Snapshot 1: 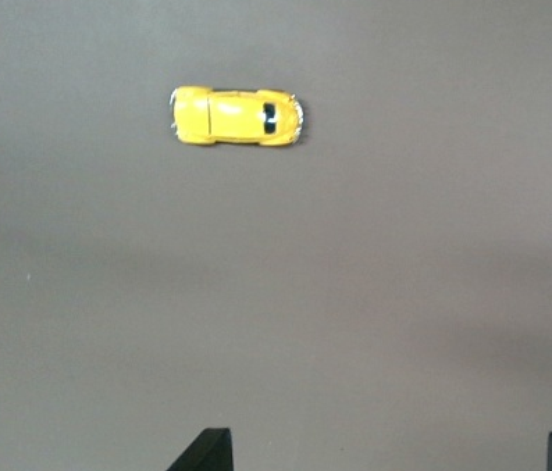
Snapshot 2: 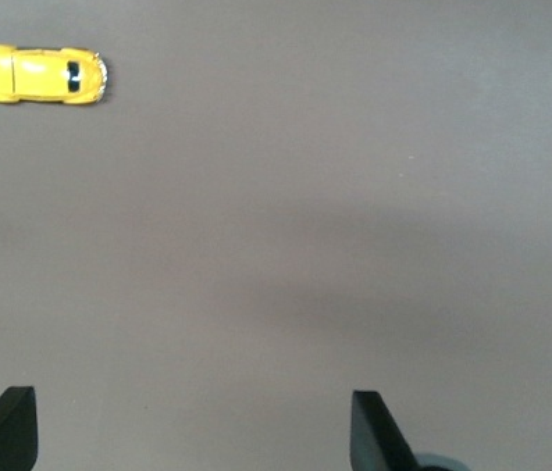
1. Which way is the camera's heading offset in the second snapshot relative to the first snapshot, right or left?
right
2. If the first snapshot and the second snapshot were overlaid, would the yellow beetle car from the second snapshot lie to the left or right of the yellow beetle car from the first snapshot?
left
